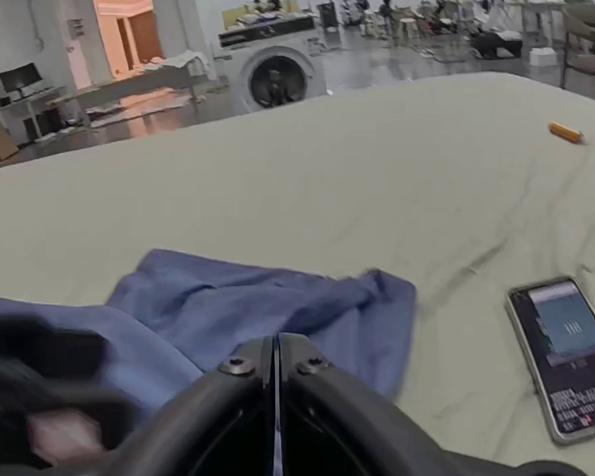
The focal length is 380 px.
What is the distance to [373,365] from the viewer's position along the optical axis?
28.8 centimetres

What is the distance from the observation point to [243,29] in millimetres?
1964

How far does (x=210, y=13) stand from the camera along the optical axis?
6.520m

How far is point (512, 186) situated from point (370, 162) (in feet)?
0.805

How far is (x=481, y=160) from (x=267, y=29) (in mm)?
1839

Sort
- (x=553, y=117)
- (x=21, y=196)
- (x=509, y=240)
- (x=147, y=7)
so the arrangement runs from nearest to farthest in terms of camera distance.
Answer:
(x=509, y=240), (x=553, y=117), (x=21, y=196), (x=147, y=7)

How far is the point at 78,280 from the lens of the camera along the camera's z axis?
0.474m

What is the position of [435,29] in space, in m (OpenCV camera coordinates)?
(3.027, -4.318, 6.941)

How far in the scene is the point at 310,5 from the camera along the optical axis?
7003mm

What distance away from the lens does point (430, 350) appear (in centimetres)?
30.0

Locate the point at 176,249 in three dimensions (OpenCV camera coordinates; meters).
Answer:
(-0.164, 0.018, 0.505)

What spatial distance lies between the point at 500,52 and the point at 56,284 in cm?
527.0

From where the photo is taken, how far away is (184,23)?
19.692ft

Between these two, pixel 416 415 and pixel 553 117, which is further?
pixel 553 117

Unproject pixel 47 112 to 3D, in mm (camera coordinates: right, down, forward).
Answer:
(-4168, -1937, 5171)

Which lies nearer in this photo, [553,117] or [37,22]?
[553,117]

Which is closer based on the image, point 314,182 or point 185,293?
point 185,293

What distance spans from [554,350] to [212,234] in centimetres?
42.9

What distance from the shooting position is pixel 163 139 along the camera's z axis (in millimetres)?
1069

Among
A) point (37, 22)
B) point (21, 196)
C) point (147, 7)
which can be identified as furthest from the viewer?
point (147, 7)

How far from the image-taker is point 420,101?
91.0 centimetres

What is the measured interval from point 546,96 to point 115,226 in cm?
101.9

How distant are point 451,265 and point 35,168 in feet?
4.153
